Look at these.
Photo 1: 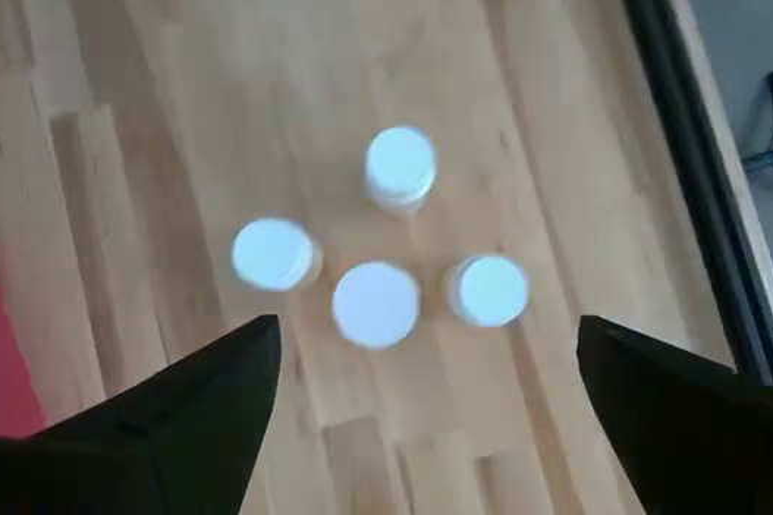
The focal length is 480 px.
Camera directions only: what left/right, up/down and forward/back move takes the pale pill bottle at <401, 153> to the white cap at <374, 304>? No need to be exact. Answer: left: 1 inch, then down: 3 inches, then back: 0 inches
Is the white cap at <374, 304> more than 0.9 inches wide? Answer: yes
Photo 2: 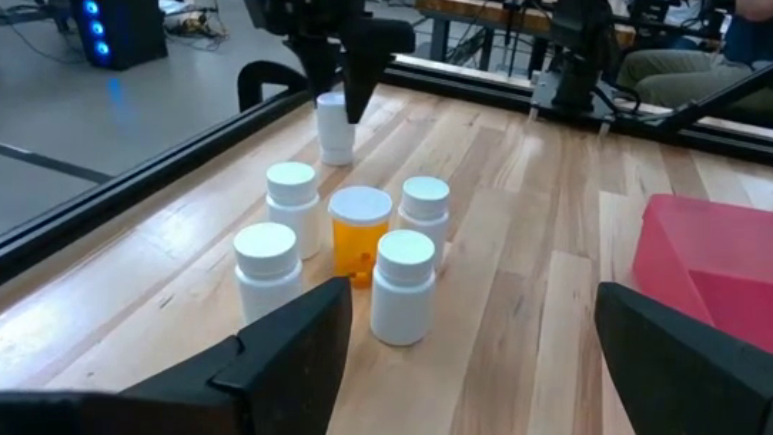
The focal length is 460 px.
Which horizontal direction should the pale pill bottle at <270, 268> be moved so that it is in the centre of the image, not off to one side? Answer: right
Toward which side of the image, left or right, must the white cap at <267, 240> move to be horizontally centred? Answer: right
